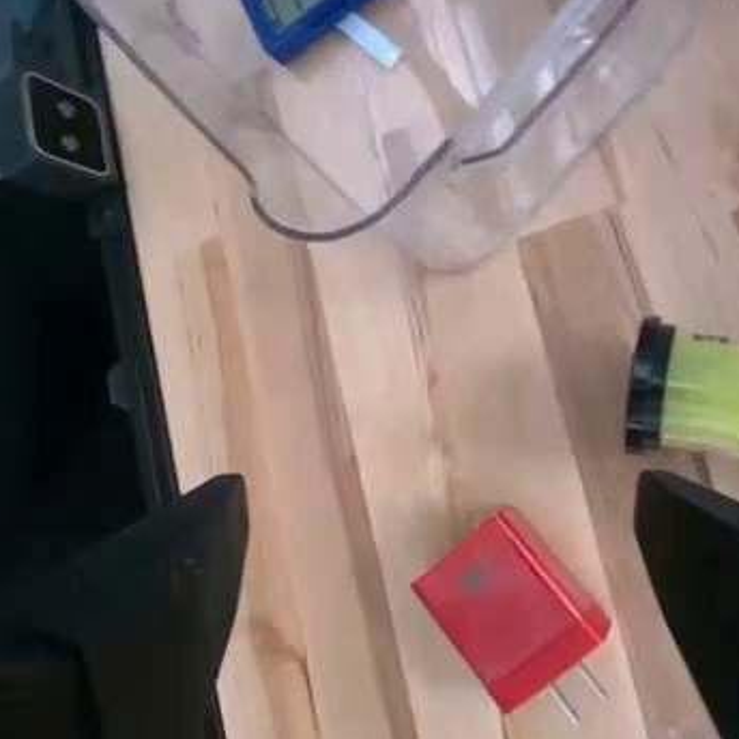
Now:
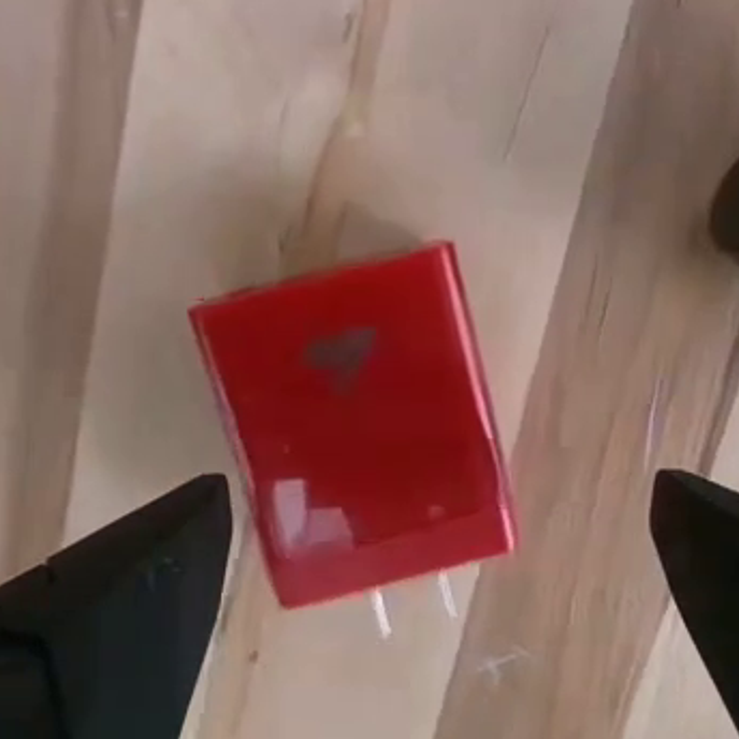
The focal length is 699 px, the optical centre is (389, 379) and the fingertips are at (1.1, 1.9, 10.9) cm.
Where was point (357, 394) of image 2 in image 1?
[486, 595]
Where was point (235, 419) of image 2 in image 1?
[442, 626]
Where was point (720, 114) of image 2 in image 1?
[614, 374]
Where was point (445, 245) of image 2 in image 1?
[507, 507]
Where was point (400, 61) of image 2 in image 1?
[461, 436]
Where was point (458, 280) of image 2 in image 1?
[520, 521]
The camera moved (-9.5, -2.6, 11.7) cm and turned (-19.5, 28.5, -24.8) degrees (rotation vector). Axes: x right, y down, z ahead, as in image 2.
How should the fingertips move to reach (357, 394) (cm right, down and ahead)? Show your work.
In image 1: (486, 595)
Lens distortion: small
With the camera's turn undone = (486, 595) rotated by (19.5, -28.5, 24.8) degrees = (85, 303)
Shift in x = 85 − 357 = -272 px
Pixels from centre = 85 − 389 = -304 px
Depth = (focal length × move right − pixels from centre × move ahead) / shift = (699 × (-9.5) − (-304) × 11.7) / (-272) = (-6640.5 − (-3556.8)) / (-272) = -3083.7 / (-272) = 11.3 cm
Right of the camera = (x − centre x) × depth / focal length = (357 − 389) × 11.3 / 699 = -0.5 cm
Down from the camera = (y − centre y) × depth / focal length = (394 − 379) × 11.3 / 699 = 0.2 cm
Offset = (right, down, depth) − fingertips = (-0.5, 0.2, 11.3) − (1.1, 1.9, 10.9) = (-1.6, -1.7, 0.4) cm
Would the fingertips close on that exact spot? maybe
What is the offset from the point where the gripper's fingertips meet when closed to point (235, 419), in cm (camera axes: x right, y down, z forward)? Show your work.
In image 1: (442, 626)
Lens distortion: small
With the camera's turn undone = (442, 626) rotated by (19.5, -28.5, 24.8) degrees = (24, 314)
Shift in x = 24 − 235 = -211 px
Pixels from centre = 24 − 389 = -365 px
Depth = (focal length × move right − pixels from centre × move ahead) / shift = (699 × (-9.5) − (-365) × 11.7) / (-211) = (-6640.5 − (-4270.5)) / (-211) = -2370 / (-211) = 11.2 cm
Right of the camera = (x − centre x) × depth / focal length = (235 − 389) × 11.2 / 699 = -2.5 cm
Down from the camera = (y − centre y) × depth / focal length = (419 − 379) × 11.2 / 699 = 0.6 cm
Offset = (right, down, depth) − fingertips = (-2.5, 0.6, 11.2) − (1.1, 1.9, 10.9) = (-3.6, -1.3, 0.3) cm
Would the fingertips close on that exact spot? maybe
